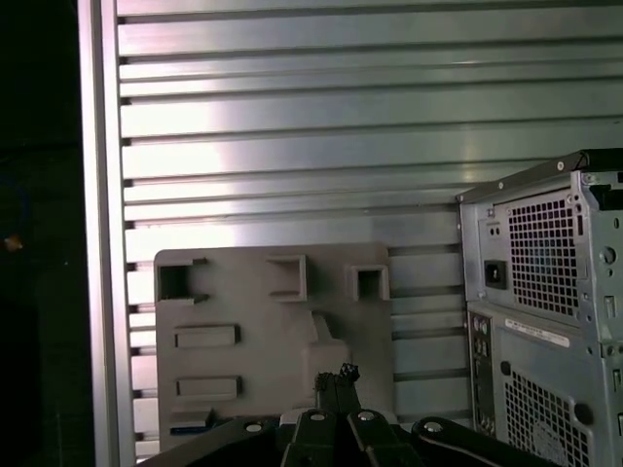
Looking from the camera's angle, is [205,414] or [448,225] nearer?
[205,414]

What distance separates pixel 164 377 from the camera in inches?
13.89

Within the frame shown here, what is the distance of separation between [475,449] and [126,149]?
1.227 feet

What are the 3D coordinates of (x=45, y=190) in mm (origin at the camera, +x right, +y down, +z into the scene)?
(-816, -150, 1176)

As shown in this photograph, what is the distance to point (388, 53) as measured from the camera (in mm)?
374

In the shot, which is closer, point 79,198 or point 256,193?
point 256,193

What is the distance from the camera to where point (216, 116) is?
368 mm

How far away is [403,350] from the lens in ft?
1.199

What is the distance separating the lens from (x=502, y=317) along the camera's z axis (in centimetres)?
29.4

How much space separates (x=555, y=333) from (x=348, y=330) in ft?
0.563

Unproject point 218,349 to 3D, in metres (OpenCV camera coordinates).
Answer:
(-0.084, 0.102, 0.354)

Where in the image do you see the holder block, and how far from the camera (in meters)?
[273,340], 0.355 meters

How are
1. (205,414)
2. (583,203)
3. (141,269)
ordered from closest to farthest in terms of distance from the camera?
(583,203) < (205,414) < (141,269)

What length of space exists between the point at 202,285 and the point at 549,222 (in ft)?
0.929

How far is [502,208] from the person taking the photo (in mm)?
313

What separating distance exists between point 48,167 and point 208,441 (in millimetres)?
1361

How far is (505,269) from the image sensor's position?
313 millimetres

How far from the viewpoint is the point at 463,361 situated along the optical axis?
14.41 inches
